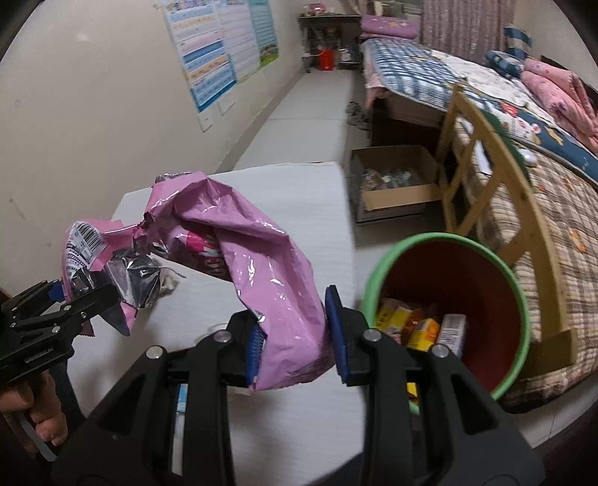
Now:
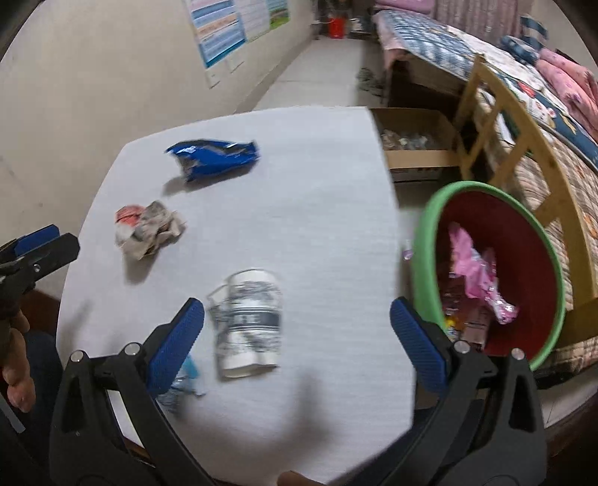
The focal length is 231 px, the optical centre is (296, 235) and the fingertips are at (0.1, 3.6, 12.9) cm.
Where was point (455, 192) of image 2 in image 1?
[407, 247]
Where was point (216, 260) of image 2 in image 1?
[203, 312]
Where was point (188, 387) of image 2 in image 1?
[183, 409]
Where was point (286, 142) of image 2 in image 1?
[263, 204]
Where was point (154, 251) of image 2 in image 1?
[152, 302]
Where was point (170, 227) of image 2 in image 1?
[165, 282]
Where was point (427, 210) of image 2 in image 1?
[375, 269]
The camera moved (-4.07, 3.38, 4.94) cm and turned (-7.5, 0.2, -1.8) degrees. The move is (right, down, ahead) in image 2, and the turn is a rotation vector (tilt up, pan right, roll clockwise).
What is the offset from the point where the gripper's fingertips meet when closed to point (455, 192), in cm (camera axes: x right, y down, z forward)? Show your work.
In image 1: (407, 247)
Lens distortion: too large to triangulate
Estimated depth ≈ 21.6 cm
Right of the camera ≈ 18.2 cm
Down from the camera ≈ -4.9 cm
Offset = (right, down, depth) - fingertips = (18.2, -4.9, 21.6) - (0.1, 3.6, 12.9) = (18.1, -8.5, 8.7) cm
Is that point where the fingertips would close? no
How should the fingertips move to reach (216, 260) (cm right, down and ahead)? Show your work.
In image 1: (203, 312)
Lens distortion: too large to triangulate
Estimated depth ≈ 24.5 cm
Right of the camera ≈ -8.9 cm
Down from the camera ≈ 2.8 cm
Offset = (right, down, depth) - fingertips = (-8.9, 2.8, 24.5) - (0.1, 3.6, 12.9) = (-9.0, -0.8, 11.6) cm
Is that point where the fingertips would close? no
